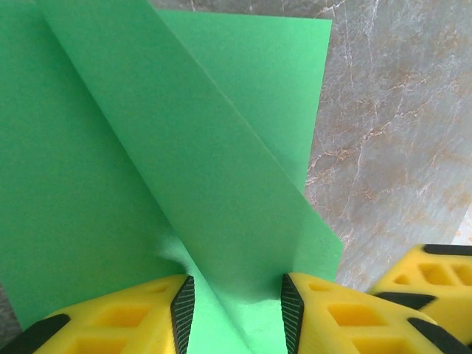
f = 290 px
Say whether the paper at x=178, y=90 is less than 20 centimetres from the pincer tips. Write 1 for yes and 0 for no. 1
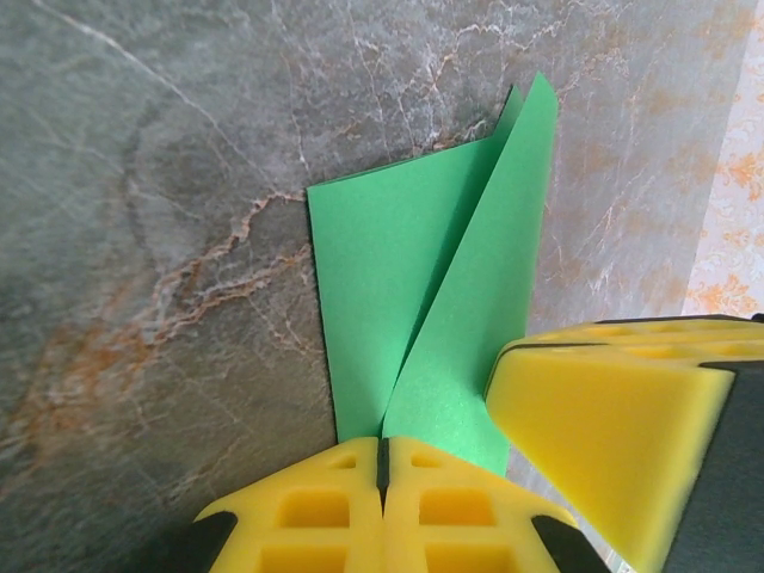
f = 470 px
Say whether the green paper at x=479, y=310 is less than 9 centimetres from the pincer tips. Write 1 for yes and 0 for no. 1
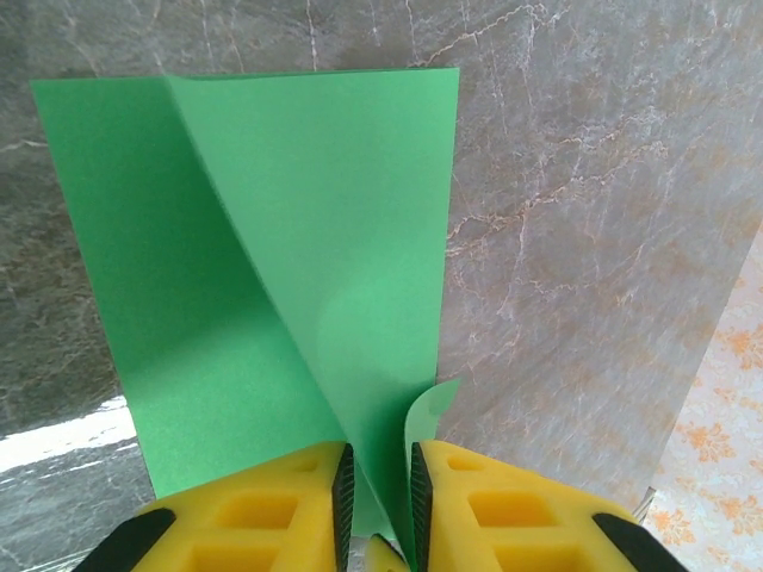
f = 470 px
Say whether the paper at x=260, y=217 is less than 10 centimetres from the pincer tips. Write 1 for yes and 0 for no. 1
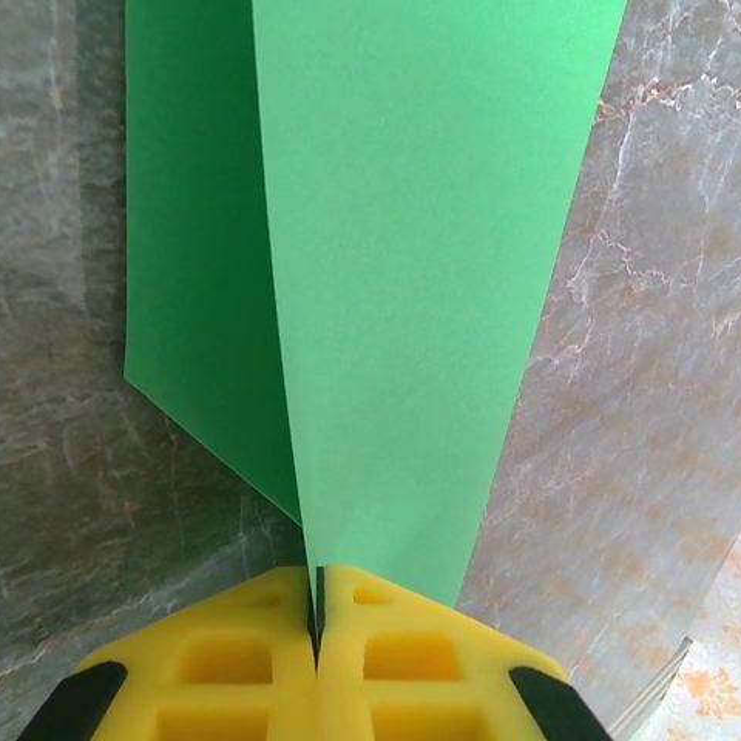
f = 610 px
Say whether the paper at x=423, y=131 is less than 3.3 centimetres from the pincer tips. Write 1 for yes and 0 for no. 0
